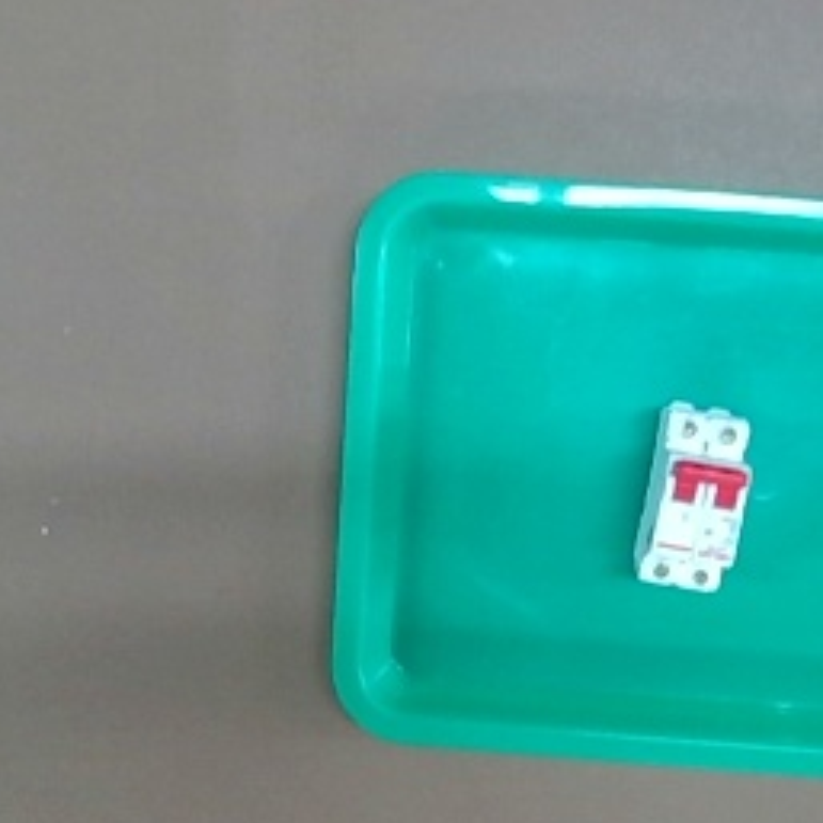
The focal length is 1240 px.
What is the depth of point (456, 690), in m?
0.596
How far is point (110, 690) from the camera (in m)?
0.610
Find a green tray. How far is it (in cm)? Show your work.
Position in the image: (437, 465)
Edges: (691, 764), (734, 195)
Apparent span = √((734 − 691)² + (764 − 195)²) = 571 px
Actual span ≈ 26.1 cm
Depth = focal length × actual span ÷ apparent span = 1240 × 26.1 ÷ 571 = 56.7 cm
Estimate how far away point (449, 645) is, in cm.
60.1
